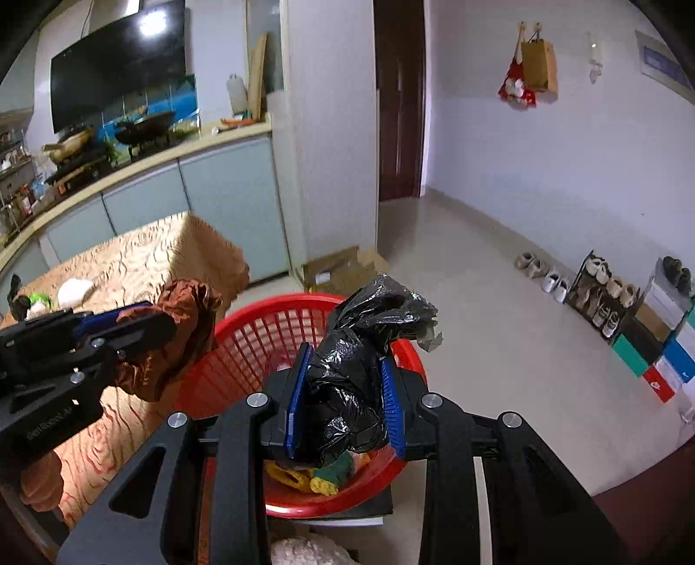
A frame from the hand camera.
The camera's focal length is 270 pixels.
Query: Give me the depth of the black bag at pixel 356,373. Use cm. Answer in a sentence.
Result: Measured from the camera, the black bag at pixel 356,373 is 9.4 cm away.
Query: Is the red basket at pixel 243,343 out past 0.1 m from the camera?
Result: yes
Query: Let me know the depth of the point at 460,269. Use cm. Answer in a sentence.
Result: Relative to the camera, the point at 460,269 sits at a depth of 138.5 cm.
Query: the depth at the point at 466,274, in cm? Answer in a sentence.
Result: In this image, the depth of the point at 466,274 is roughly 135.4 cm.
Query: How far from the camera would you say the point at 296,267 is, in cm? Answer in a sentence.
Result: The point at 296,267 is at a depth of 123.2 cm.
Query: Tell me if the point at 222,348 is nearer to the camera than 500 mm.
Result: yes
